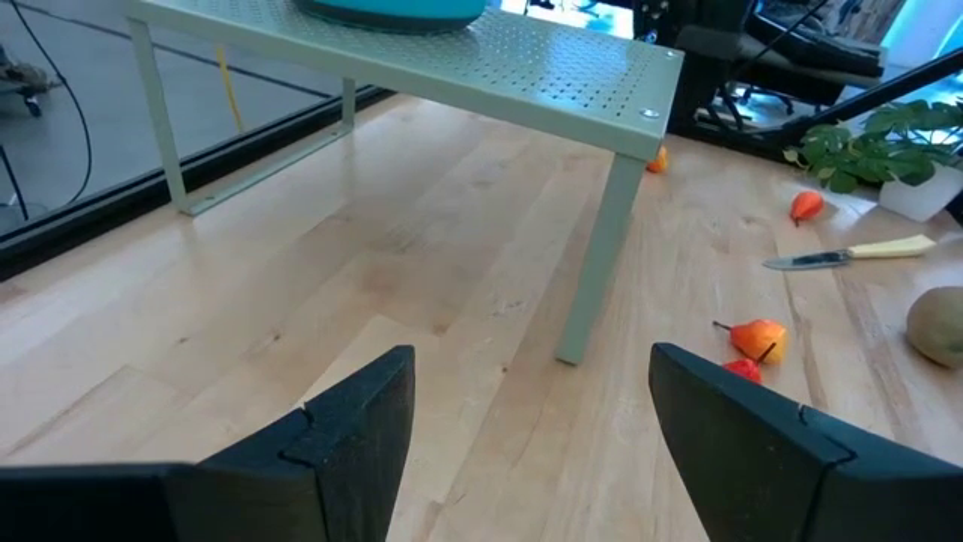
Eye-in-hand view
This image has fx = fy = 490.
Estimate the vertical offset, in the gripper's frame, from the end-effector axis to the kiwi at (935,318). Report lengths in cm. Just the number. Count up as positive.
-9.3

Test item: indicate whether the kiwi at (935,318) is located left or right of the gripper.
right

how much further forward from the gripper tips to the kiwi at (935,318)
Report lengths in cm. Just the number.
22.3

